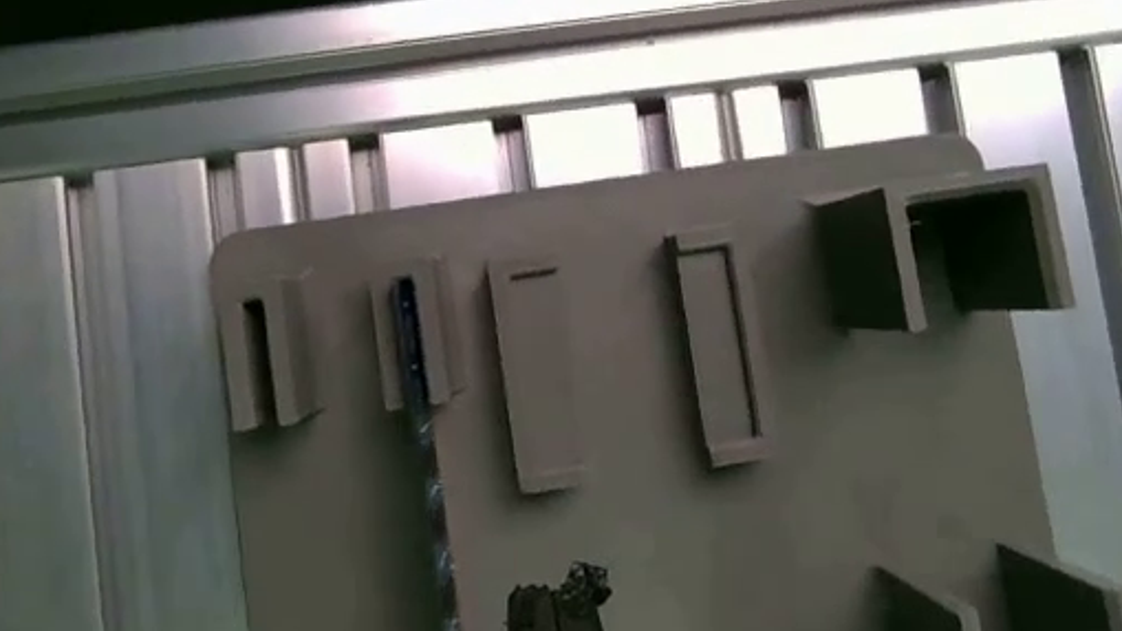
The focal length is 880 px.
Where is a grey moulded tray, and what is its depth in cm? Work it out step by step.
Location: (726, 384)
Endpoints: (246, 545), (1032, 441)
Size in pixels = sqrt((1032 - 246)^2 + (545 - 441)^2) = 793 px
Physical size: about 20.7 cm
Depth = focal length * physical size / size in pixels = 880 * 20.7 / 793 = 23.0 cm
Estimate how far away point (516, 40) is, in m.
0.241
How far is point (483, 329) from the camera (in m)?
0.227
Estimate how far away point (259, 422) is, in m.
0.205
